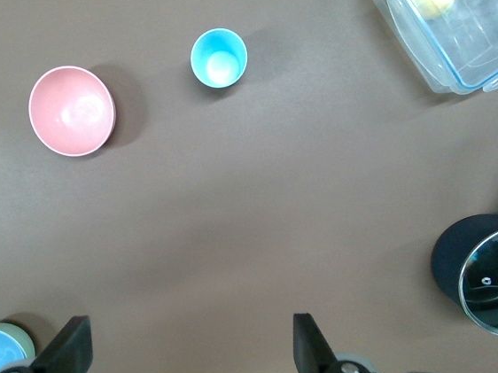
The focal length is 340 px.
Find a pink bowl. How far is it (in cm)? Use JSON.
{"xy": [71, 104], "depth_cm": 55.4}
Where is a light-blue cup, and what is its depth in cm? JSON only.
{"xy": [219, 55], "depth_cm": 53.1}
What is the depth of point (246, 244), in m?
0.587
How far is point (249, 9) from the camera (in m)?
0.520
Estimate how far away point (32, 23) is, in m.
0.551
